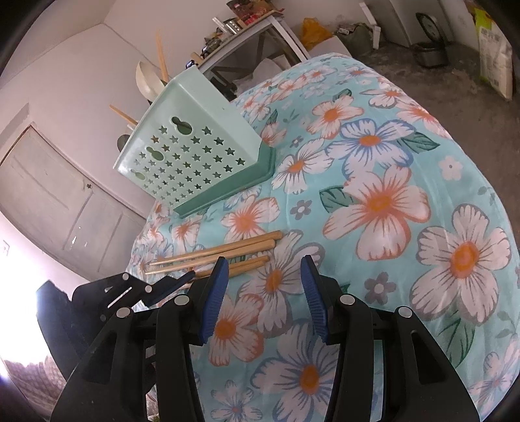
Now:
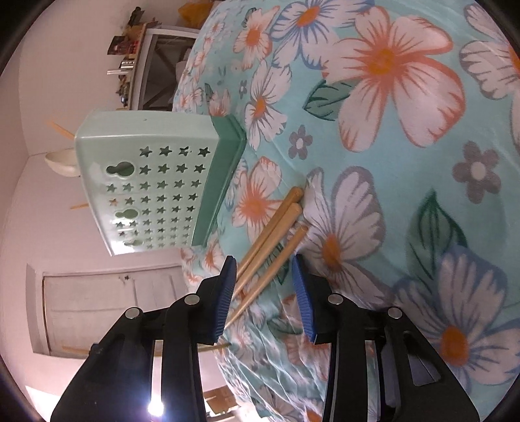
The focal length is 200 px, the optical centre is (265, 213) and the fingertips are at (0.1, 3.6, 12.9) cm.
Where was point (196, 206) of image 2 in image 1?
[203, 188]
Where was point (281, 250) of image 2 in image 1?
[242, 261]
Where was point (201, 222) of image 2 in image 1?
[195, 200]
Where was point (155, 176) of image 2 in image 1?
[198, 149]
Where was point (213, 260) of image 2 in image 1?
[185, 233]
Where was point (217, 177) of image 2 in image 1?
[233, 182]
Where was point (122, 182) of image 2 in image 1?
[173, 134]
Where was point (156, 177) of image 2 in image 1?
[197, 150]
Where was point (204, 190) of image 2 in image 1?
[218, 183]
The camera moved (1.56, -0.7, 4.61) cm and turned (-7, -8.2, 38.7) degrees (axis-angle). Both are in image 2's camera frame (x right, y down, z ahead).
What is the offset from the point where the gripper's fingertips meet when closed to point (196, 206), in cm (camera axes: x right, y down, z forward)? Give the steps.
In image 1: (203, 188)
Lens distortion: small
Without the rotation = (203, 188) rotated by (7, 8.2, -38.7) degrees = (221, 200)
Shift in x = 221 - 196 = 25 px
Pixels from centre = 221 - 265 = -44 px
Depth = (focal length * move right - pixels from centre * move ahead) / shift = (200 * 1.56 - (-44) * 4.61) / 25 = (312 - (-202.84)) / 25 = 514.84 / 25 = 20.6 cm
Right of the camera ~ -7.4 cm
Down from the camera ~ -0.8 cm
Offset = (right, down, depth) - fingertips = (-7.4, -0.8, 20.6) - (0.1, 3.6, 12.9) = (-7.5, -4.4, 7.7) cm
Between the fingers? no
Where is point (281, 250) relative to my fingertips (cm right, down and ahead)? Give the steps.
In image 1: (242, 261)
Lens distortion: small
Without the rotation = (242, 261) rotated by (7, 8.2, -38.7) degrees = (295, 232)
Shift in y = 232 - 250 = -18 px
Pixels from centre = 232 - 213 = 19 px
Depth = (focal length * move down - pixels from centre * move ahead) / shift = (200 * (-0.7) - 19 * 4.61) / (-18) = (-140 - 87.59) / (-18) = -227.59 / (-18) = 12.6 cm
Right of the camera = (x - centre x) * depth / focal length = (281 - 265) * 12.6 / 200 = 1.0 cm
Down from the camera = (y - centre y) * depth / focal length = (250 - 213) * 12.6 / 200 = 2.3 cm
Offset = (right, down, depth) - fingertips = (1.0, 2.3, 12.6) - (0.1, 3.6, 12.9) = (0.9, -1.3, -0.3) cm
Between the fingers? maybe
